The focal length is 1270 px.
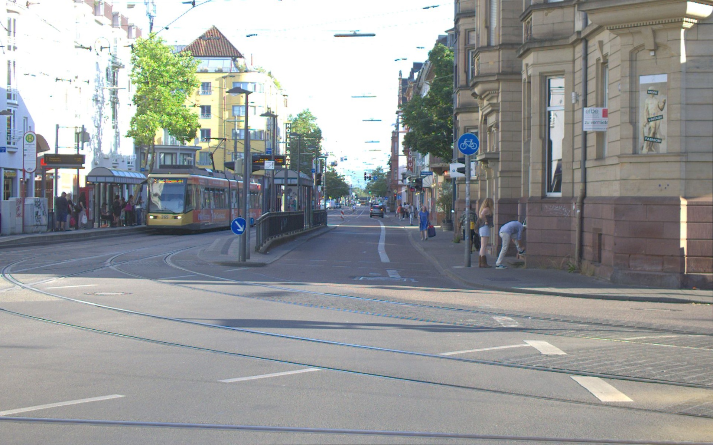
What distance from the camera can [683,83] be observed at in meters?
24.1

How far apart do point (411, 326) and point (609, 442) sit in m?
7.74

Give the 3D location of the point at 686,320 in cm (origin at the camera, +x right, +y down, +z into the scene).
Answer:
(449, 138, 1720)

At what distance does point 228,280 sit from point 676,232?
8.46 m

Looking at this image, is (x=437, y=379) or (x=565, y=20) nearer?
(x=437, y=379)

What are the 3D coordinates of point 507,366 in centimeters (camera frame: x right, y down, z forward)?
(144, 139, 1201)

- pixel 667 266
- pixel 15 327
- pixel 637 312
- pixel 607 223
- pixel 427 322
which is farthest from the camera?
pixel 607 223

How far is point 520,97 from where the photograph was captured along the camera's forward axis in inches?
1523

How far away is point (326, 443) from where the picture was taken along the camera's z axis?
8.15m

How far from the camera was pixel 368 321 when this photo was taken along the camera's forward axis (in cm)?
1629

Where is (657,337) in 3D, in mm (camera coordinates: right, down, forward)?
(3531, 1389, 14836)

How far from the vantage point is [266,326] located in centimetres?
1543

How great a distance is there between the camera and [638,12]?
2419 centimetres

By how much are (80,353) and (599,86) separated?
62.7 feet

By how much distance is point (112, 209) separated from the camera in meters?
63.1

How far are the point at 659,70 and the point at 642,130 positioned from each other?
1185mm

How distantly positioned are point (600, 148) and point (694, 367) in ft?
56.5

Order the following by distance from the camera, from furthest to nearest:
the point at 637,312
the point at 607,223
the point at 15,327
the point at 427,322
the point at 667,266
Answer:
1. the point at 607,223
2. the point at 667,266
3. the point at 637,312
4. the point at 427,322
5. the point at 15,327

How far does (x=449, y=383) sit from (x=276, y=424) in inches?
101

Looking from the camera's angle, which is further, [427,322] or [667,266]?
[667,266]

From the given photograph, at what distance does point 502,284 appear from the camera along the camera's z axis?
25.1 m

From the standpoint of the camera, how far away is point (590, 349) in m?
13.5

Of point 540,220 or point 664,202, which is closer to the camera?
point 664,202
